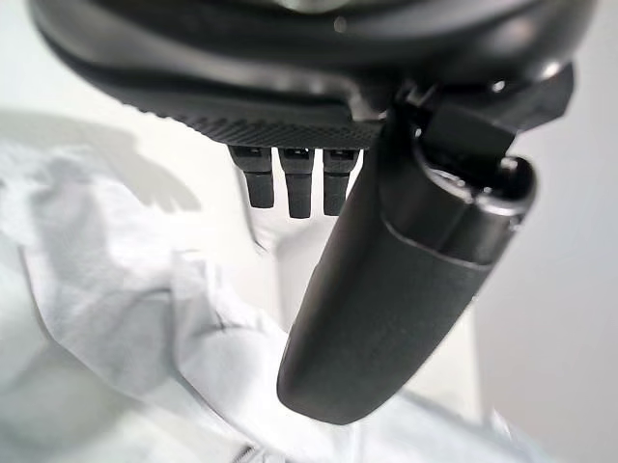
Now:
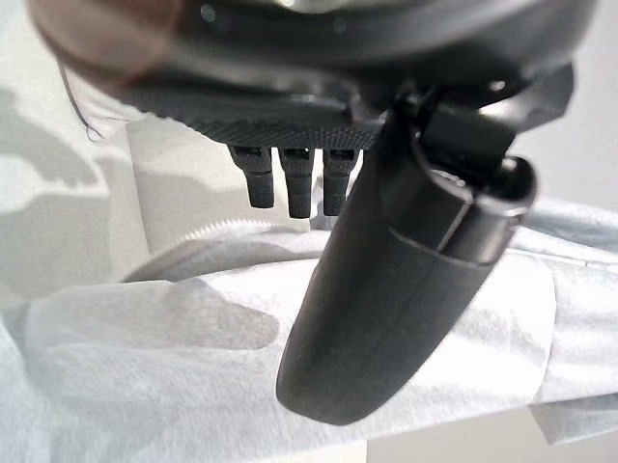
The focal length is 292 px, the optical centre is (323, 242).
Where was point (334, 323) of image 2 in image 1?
on the gripper
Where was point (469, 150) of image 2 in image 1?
on the gripper
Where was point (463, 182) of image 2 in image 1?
on the gripper
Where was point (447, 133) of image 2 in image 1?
on the gripper
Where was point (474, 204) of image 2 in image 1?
on the gripper
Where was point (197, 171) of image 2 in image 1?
hidden
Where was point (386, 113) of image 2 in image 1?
on the gripper
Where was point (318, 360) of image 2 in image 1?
on the gripper
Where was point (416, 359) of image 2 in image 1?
on the gripper
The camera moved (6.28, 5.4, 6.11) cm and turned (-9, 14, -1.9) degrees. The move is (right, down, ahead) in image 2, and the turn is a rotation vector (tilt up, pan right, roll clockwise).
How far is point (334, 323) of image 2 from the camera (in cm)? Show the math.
In image 1: it moves with the camera, so can't triangulate
Depth by eye ~ 7.7 cm
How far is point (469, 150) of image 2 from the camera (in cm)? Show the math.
In image 1: it moves with the camera, so can't triangulate
Depth by eye ~ 5.3 cm
